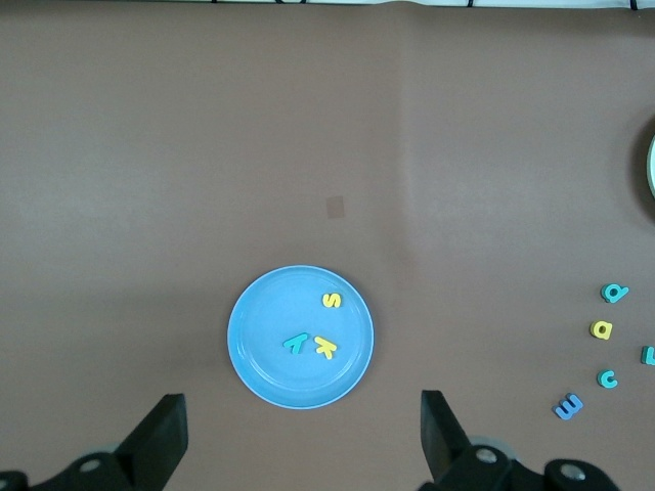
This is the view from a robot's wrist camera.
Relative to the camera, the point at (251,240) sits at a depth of 22.0 in.
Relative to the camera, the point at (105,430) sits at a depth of 22.2 in.
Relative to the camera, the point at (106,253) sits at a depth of 21.9 in.
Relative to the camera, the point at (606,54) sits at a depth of 21.9 in.
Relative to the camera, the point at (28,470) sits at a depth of 22.2 in.
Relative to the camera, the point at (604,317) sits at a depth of 22.3 in.
